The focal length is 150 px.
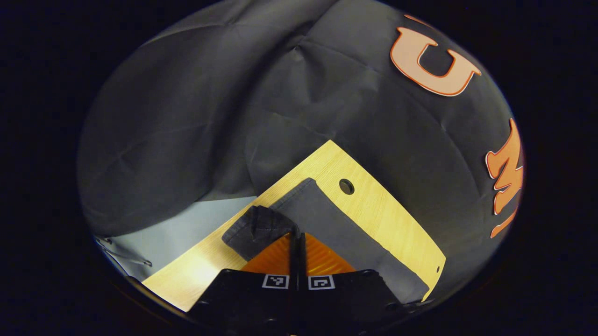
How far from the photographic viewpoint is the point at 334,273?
0.073 m

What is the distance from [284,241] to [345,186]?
1.201 feet

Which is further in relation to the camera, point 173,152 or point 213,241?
point 173,152

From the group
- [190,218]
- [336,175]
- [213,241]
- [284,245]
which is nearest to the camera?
[284,245]

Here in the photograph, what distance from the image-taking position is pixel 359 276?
0.061 m

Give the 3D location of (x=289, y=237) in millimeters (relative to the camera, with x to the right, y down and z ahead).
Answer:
(-8, 71, 126)

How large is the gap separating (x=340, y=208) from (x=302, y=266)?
0.332 m

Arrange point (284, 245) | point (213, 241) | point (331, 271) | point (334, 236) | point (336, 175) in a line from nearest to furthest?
point (331, 271) → point (284, 245) → point (213, 241) → point (334, 236) → point (336, 175)

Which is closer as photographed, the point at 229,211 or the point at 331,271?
the point at 331,271

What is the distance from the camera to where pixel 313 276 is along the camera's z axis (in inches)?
2.61

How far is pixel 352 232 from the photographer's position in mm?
355

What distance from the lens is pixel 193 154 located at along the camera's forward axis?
522 millimetres

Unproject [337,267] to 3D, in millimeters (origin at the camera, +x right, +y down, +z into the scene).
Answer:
(26, 74, 79)

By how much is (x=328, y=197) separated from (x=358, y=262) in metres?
0.228

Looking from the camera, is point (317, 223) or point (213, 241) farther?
point (317, 223)

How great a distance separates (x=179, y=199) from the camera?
0.649m

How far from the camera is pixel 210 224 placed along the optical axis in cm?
82.2

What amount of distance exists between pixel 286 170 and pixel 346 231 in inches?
20.53

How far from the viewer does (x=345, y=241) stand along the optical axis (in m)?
0.332

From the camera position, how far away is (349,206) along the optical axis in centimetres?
40.8

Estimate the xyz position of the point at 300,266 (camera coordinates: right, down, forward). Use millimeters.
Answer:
(2, 74, 83)

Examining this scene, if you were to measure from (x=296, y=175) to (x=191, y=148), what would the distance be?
0.456 m

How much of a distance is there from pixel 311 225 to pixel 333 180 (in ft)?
0.585
